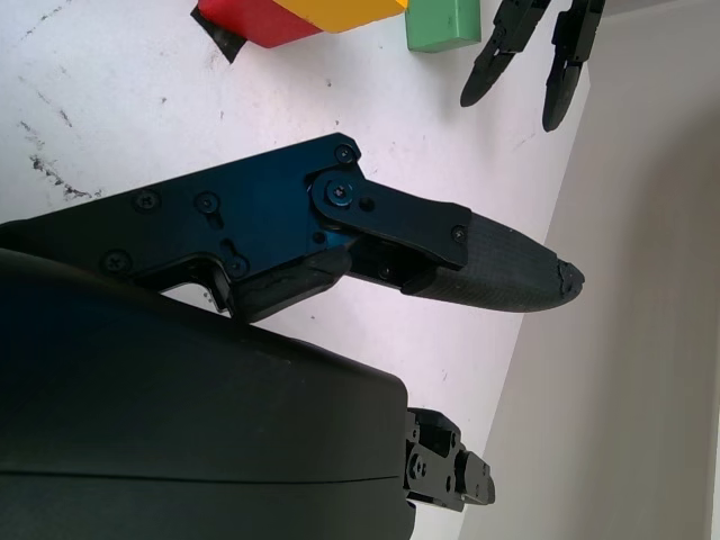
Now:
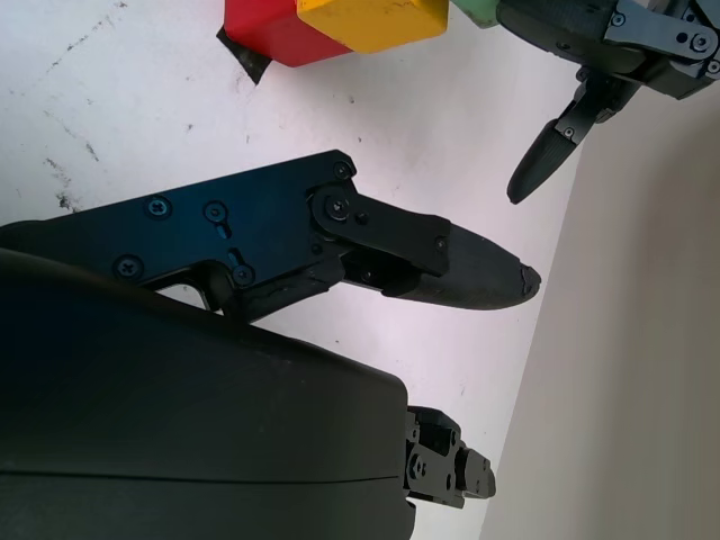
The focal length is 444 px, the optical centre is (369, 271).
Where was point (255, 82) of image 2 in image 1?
[230, 61]
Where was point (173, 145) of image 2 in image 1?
[147, 117]
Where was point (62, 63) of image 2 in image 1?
[36, 32]
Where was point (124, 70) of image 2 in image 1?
[98, 42]
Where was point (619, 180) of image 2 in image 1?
[611, 177]
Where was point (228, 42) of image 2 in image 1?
[203, 20]
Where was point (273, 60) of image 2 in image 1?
[248, 40]
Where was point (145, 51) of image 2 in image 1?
[119, 25]
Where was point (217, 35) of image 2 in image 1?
[191, 13]
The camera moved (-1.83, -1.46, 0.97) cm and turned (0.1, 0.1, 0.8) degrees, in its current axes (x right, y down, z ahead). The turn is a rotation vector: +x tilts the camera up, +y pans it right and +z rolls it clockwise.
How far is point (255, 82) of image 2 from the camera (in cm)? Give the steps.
Match in image 1: (230, 61)
Lens distortion: small
Without the rotation = (230, 61) rotated by (-0.1, -0.1, -0.8) degrees = (226, 64)
Parallax in x = 226 - 255 = -29 px
Pixels from centre = 226 - 369 = -143 px
Depth = (focal length · move right - pixels from centre · move ahead) / parallax = (444 · (-1.83) - (-143) · 0.97) / (-29) = (-812.52 - (-138.71)) / (-29) = -673.81 / (-29) = 23.2 cm
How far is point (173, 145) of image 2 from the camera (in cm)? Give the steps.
Match in image 1: (147, 117)
Lens distortion: small
Without the rotation = (147, 117) rotated by (-0.1, -0.1, -0.8) degrees = (144, 121)
Parallax in x = 144 - 173 = -29 px
Pixels from centre = 144 - 369 = -225 px
Depth = (focal length · move right - pixels from centre · move ahead) / parallax = (444 · (-1.83) - (-225) · 0.97) / (-29) = (-812.52 - (-218.25)) / (-29) = -594.27 / (-29) = 20.5 cm
